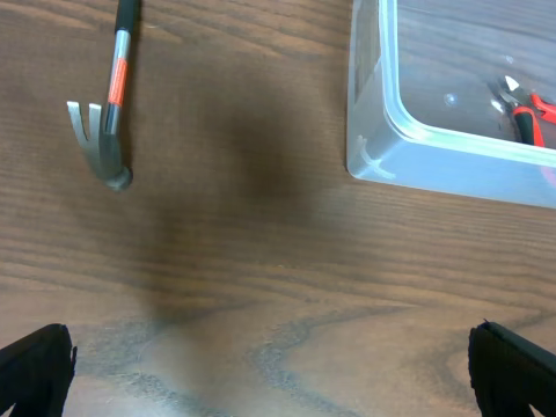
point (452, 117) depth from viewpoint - 29.7 cm
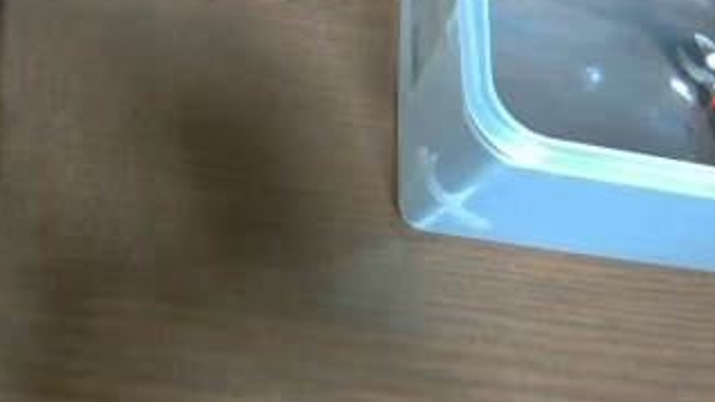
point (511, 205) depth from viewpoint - 23.4 cm
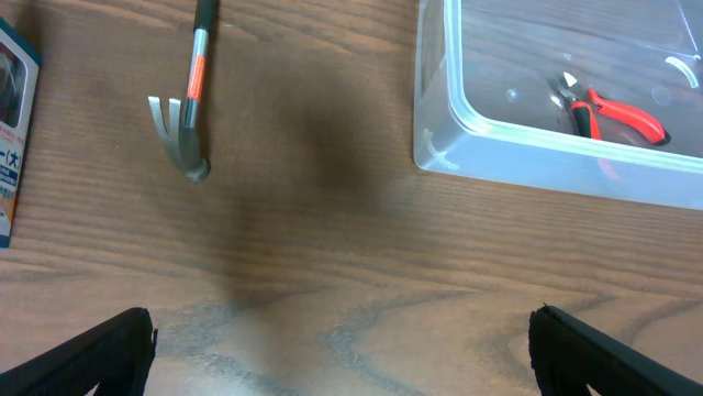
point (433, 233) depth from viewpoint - 26.1 cm
